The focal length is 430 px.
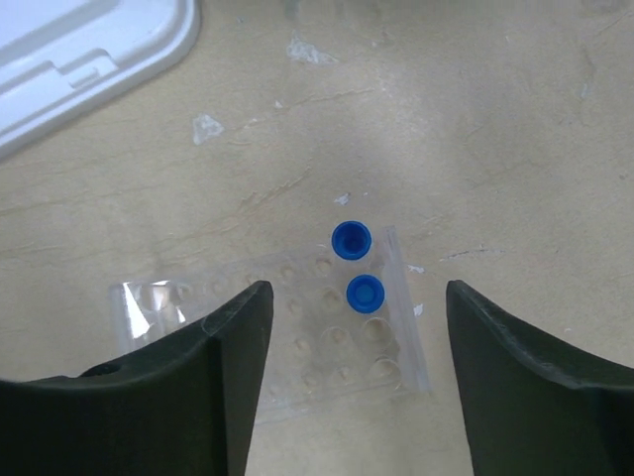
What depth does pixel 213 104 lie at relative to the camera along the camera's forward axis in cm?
24.6

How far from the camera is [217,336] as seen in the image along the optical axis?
9.7cm

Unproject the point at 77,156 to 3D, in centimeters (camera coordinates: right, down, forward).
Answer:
(-12.9, -4.4, 24.9)

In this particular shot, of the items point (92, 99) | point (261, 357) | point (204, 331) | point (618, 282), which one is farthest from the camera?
point (92, 99)

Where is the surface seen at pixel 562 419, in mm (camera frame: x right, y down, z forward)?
(36, 27, 59)

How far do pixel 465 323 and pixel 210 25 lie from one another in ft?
0.728

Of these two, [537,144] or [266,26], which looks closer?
[537,144]

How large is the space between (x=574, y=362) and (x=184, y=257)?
0.660 feet

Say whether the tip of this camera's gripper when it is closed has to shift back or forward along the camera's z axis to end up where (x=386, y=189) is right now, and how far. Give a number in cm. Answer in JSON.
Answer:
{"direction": "forward", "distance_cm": 8.3}

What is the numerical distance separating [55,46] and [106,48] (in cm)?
2.7

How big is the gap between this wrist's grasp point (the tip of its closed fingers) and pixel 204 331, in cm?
6.3

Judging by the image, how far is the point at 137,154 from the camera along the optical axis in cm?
24.6

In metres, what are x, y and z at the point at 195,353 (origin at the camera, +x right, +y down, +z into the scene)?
(-0.024, 0.023, 0.087)

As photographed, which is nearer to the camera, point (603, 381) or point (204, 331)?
point (603, 381)

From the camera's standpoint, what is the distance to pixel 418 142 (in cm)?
23.4

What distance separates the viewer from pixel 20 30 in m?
0.245

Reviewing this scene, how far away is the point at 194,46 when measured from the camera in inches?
9.89

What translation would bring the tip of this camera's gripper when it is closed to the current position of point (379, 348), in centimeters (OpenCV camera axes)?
(1.8, 4.0, 7.3)

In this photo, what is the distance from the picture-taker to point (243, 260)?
234mm

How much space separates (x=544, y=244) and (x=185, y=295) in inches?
7.63

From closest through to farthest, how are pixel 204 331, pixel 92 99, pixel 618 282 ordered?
pixel 204 331
pixel 618 282
pixel 92 99

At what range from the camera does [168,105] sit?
24.8 centimetres

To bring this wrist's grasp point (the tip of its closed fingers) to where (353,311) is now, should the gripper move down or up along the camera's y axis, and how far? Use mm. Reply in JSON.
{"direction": "down", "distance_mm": 21}

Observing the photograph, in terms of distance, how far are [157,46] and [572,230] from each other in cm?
24.5

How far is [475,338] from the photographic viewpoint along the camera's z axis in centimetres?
10.7

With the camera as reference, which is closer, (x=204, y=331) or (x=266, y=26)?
(x=204, y=331)

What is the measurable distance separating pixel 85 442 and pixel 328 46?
233mm
